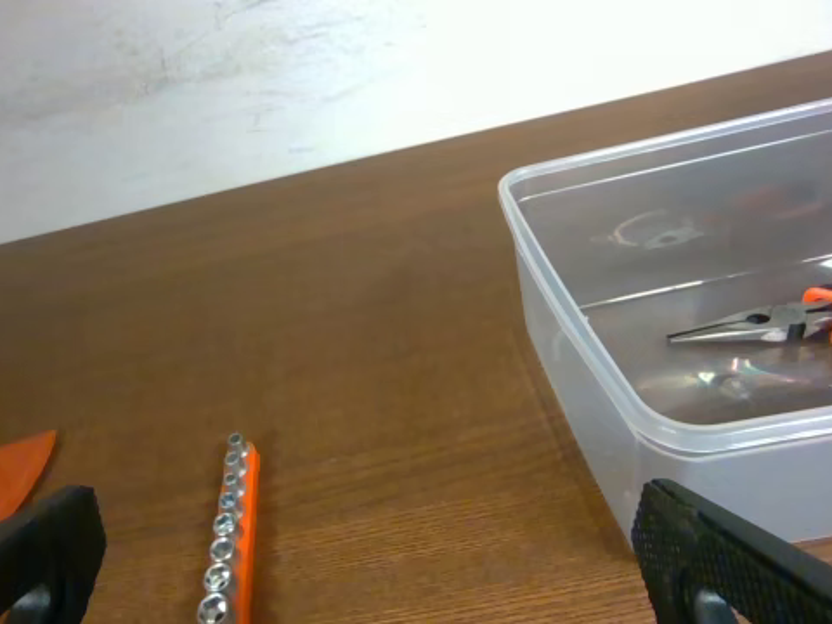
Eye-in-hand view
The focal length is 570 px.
### Suppose the image is mirrored across its horizontal midline. Is the pliers @ column 831, row 311 then right or left of centre?
(A) left (B) right
B

### If you ran np.fliplr on the photo, which side would the pliers @ column 831, row 311 appear on, right or left?
(A) right (B) left
B

